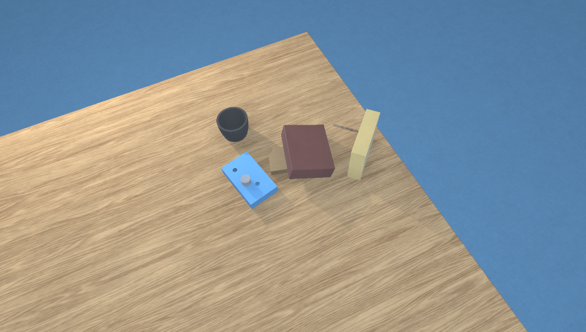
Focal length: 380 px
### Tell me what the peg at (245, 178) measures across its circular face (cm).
2

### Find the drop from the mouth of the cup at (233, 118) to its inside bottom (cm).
4

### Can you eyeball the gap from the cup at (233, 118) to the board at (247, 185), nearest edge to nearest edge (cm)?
4

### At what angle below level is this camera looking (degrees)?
59

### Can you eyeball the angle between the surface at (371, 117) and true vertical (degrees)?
90

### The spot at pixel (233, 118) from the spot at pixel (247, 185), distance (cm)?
18

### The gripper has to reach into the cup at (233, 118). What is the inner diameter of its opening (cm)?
6

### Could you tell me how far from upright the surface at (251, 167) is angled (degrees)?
90

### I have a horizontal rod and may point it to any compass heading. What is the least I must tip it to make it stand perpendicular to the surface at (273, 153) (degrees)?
90

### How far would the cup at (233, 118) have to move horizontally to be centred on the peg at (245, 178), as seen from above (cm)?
14

